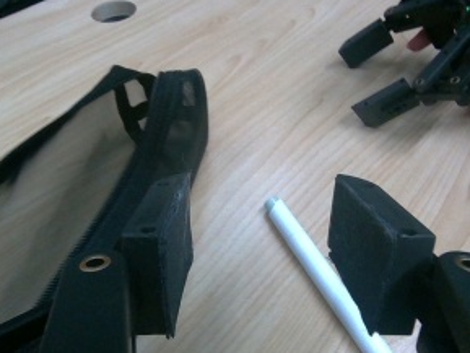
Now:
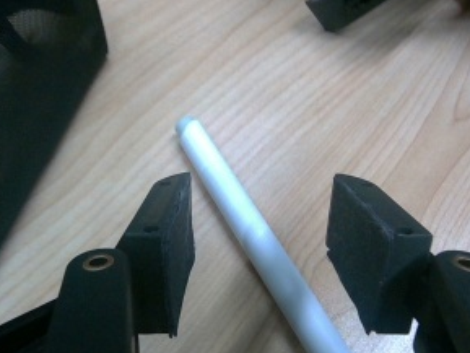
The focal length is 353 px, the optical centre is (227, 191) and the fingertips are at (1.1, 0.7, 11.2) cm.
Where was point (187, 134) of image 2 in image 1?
[275, 209]
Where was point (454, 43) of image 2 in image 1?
[465, 135]
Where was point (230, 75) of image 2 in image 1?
[297, 161]
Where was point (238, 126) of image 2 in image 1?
[307, 201]
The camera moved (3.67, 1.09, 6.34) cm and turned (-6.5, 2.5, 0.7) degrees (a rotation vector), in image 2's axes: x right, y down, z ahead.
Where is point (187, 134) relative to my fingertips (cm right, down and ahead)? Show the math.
Match in image 1: (275, 209)
Lens distortion: small
Without the rotation = (275, 209) rotated by (6.5, -2.5, -0.7) degrees = (259, 168)
Disparity in x = 259 − 187 = 72 px
Pixels from centre = 259 − 227 = 32 px
Depth = (focal length × move right − pixels from centre × move ahead) / disparity = (353 × 3.67 − 32 × 6.34) / 72 = (1295.51 − 202.88) / 72 = 1092.63 / 72 = 15.2 cm
Right of the camera = (x − centre x) × depth / focal length = (187 − 227) × 15.2 / 353 = -1.7 cm
Down from the camera = (y − centre y) × depth / focal length = (134 − 191) × 15.2 / 353 = -2.5 cm
Offset = (right, down, depth) − fingertips = (-1.7, -2.5, 15.2) − (1.1, 0.7, 11.2) = (-2.8, -3.2, 4.0) cm
Between the fingers? no
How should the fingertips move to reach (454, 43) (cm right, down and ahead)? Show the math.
Match in image 1: (465, 135)
Lens distortion: small
Without the rotation = (465, 135) rotated by (6.5, -2.5, -0.7) degrees = (448, 92)
Disparity in y = 92 − 43 = 49 px
Pixels from centre = 92 − 191 = -99 px
Depth = (focal length × move down − pixels from centre × move ahead) / disparity = (353 × 1.09 − (-99) × 6.34) / 49 = (384.77 − (-627.66)) / 49 = 1012.43 / 49 = 20.7 cm
Right of the camera ≈ 13.5 cm
Down from the camera ≈ -8.8 cm
Offset = (right, down, depth) − fingertips = (13.5, -8.8, 20.7) − (1.1, 0.7, 11.2) = (12.4, -9.5, 9.5) cm
Between the fingers? no
